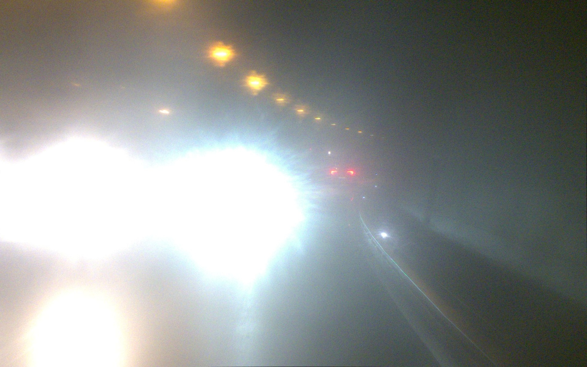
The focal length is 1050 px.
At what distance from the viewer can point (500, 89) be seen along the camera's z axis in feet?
51.6

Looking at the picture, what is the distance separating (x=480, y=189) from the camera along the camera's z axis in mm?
17732

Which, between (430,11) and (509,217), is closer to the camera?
(509,217)

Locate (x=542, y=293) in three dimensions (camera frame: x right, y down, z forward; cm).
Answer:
(278, 125, 1161)

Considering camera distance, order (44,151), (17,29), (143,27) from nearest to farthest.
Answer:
(44,151) < (17,29) < (143,27)

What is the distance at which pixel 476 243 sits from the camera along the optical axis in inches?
671

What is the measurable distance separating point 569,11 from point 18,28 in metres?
16.3

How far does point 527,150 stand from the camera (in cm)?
1390

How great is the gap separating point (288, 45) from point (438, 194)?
28.0 feet

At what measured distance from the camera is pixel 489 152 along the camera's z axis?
17.0m

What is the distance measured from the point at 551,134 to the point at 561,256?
6.05ft

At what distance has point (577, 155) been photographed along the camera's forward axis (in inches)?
441

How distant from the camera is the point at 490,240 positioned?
1594 centimetres

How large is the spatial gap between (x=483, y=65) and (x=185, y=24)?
36.5 feet

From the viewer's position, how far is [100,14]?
79.3 ft

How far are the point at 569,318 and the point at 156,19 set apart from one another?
1740 cm

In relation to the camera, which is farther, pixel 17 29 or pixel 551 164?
pixel 17 29

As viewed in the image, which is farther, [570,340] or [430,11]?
[430,11]

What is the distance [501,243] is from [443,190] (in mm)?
9360

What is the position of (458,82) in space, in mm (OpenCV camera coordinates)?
(3190, -1849, 20042)

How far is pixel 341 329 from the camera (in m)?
9.92

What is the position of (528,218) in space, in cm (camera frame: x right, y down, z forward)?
(306, 49, 1353)

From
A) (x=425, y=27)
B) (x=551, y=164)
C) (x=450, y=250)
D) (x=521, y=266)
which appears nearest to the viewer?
(x=551, y=164)
